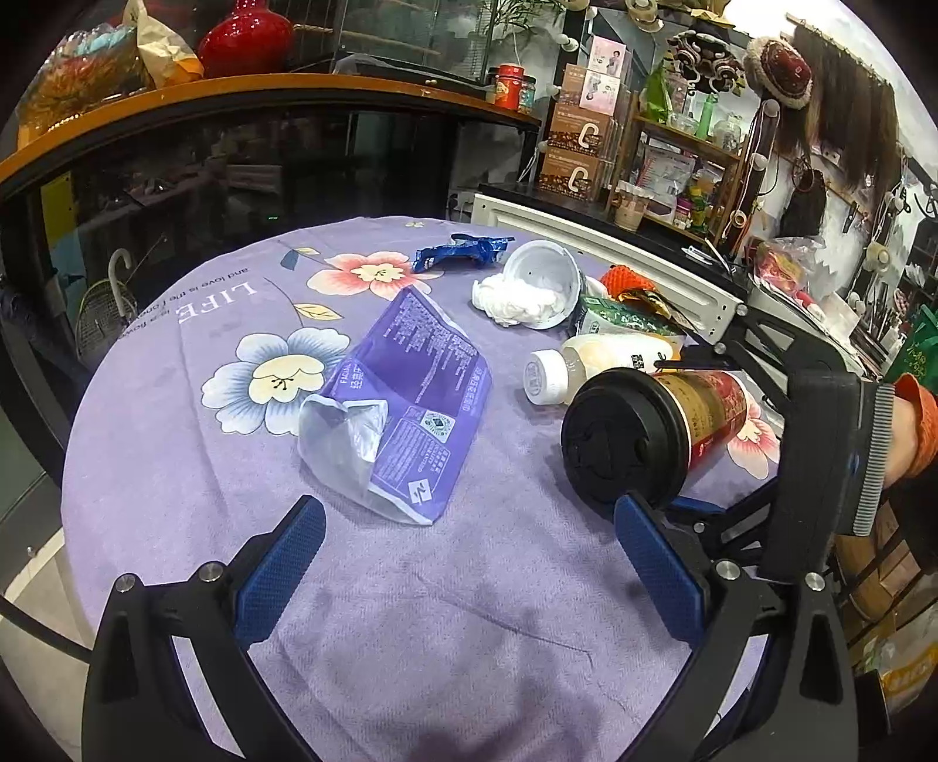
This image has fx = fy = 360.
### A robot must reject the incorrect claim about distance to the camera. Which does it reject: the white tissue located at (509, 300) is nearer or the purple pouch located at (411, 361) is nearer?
The white tissue is nearer

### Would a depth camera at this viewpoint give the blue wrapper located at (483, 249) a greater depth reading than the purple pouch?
Yes

